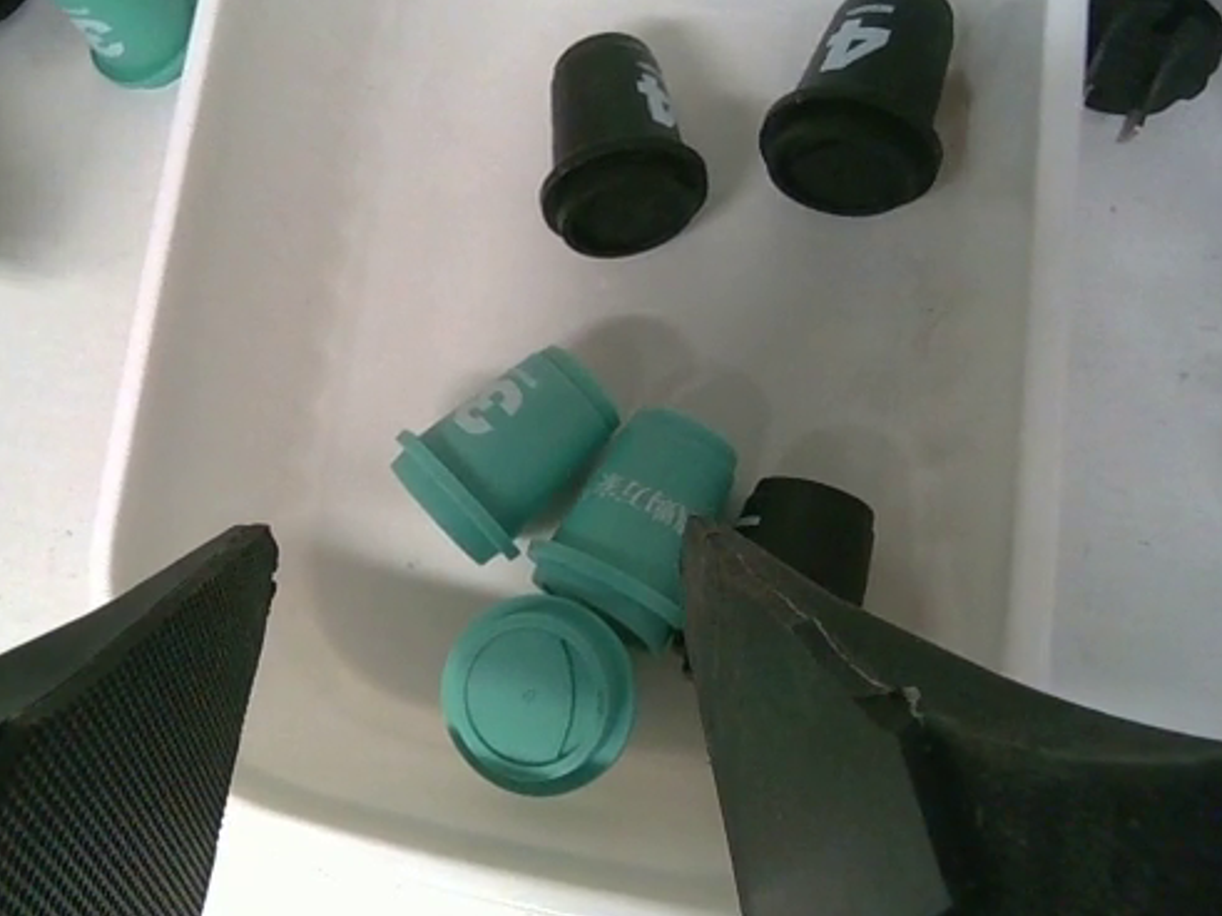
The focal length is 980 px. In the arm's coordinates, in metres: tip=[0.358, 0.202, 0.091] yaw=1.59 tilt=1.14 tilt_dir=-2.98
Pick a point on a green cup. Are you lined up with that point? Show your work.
Green cup: at (133, 11)
Going straight down, the gripper lands at: (524, 582)
Offset right in the image ≈ -0.105 m
Offset up in the image ≈ 0.153 m
Image right, in the arm's axes = (cos(yaw), sin(yaw)) = (cos(1.59), sin(1.59)) = (-0.019, 1.000)
Image up, in the arm's axes = (-sin(yaw), cos(yaw)) = (-1.000, -0.019)
Move = offset right * image right + offset up * image up = -0.105 * (-0.019, 1.000) + 0.153 * (-1.000, -0.019) = (-0.151, -0.108) m
Target = tip + move = (0.358, 0.202) + (-0.151, -0.108) = (0.207, 0.094) m
Distance to move = sqrt((-0.151)^2 + (-0.108)^2) = 0.186 m
Lined up (within 0.02 m)? 0.186 >= 0.02, so no
